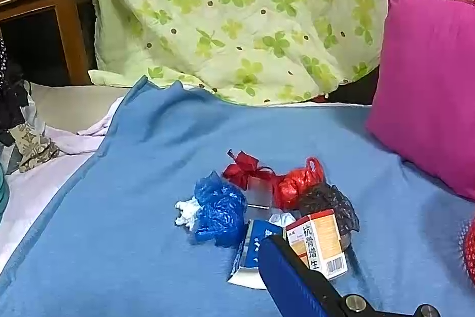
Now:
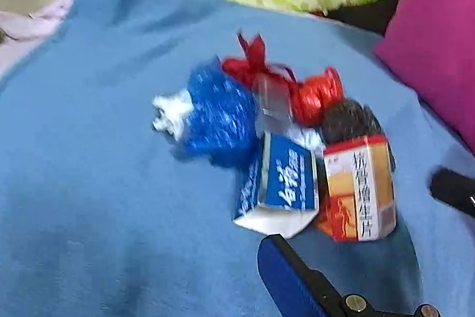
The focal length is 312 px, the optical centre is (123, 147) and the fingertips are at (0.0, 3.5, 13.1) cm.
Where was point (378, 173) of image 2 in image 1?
[323, 236]
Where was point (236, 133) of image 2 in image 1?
[227, 223]
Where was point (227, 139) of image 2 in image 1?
[221, 228]
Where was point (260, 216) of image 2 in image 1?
[243, 275]
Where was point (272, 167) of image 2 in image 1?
[251, 243]
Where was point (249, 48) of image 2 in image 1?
[238, 161]
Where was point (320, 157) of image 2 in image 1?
[286, 232]
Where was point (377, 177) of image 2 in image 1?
[322, 240]
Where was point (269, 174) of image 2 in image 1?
[249, 247]
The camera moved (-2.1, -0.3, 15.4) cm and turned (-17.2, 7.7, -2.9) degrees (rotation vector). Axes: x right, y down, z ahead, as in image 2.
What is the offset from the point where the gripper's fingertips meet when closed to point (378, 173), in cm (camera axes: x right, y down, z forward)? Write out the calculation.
In image 1: (323, 236)
Lens distortion: too large to triangulate
Depth ≈ 18.5 cm
Right of the camera ≈ 20.2 cm
Down from the camera ≈ 2.1 cm
From the fingertips = (right, down, depth) - fingertips = (20.2, 2.1, 18.5) - (0.0, 3.5, 13.1) = (20.2, -1.4, 5.4) cm
Would the fingertips close on that exact spot? no
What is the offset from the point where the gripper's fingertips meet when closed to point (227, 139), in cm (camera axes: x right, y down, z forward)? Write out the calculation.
In image 1: (221, 228)
Lens distortion: too large to triangulate
Depth ≈ 28.3 cm
Right of the camera ≈ 9.8 cm
Down from the camera ≈ -0.8 cm
From the fingertips = (right, down, depth) - fingertips = (9.8, -0.8, 28.3) - (0.0, 3.5, 13.1) = (9.8, -4.3, 15.2) cm
Would the fingertips close on that exact spot? no
